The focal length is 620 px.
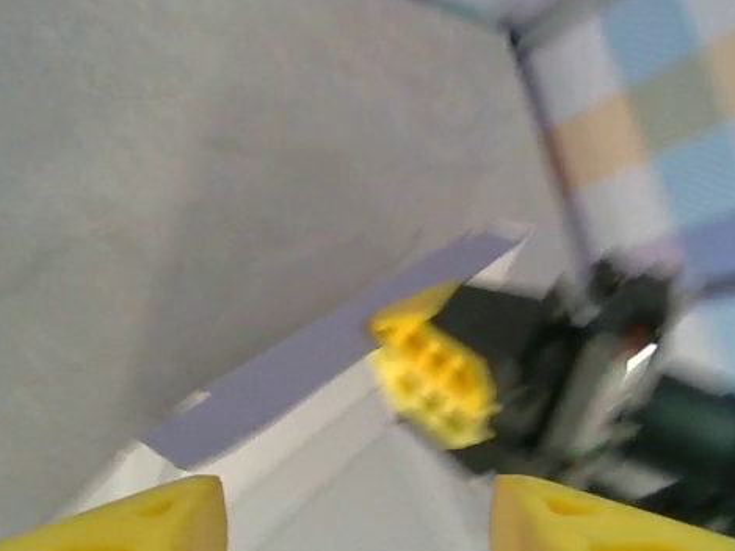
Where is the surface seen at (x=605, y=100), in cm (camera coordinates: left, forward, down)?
(-28.0, 72.6, -20.5)

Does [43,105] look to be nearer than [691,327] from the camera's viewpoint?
Yes

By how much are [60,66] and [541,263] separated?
457mm

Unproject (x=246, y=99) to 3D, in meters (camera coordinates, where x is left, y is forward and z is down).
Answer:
(0.085, 0.433, -0.125)

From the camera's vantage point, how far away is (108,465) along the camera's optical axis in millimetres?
300

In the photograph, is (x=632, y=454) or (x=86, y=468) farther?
(x=86, y=468)

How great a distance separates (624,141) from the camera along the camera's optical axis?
2.333 ft

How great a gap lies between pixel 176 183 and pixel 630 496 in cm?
29.6

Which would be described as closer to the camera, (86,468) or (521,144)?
(86,468)

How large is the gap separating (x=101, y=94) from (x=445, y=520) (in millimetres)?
359

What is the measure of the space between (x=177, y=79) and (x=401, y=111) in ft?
0.703

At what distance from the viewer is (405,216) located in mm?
505

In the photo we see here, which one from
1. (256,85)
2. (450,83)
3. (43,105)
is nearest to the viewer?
(43,105)

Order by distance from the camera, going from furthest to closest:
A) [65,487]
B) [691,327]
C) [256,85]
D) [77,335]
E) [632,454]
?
[691,327] → [256,85] → [77,335] → [65,487] → [632,454]

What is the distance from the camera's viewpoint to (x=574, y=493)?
0.082 metres

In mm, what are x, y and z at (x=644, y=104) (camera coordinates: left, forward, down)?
(-311, 694, -193)

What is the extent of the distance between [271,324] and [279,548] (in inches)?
5.16

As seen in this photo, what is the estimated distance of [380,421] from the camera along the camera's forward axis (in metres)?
0.421

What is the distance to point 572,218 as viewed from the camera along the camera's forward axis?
29.95 inches

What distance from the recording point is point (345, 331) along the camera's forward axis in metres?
0.243

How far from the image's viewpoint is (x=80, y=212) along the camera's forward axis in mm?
330

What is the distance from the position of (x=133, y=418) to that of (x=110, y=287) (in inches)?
2.81

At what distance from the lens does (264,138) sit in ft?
1.415
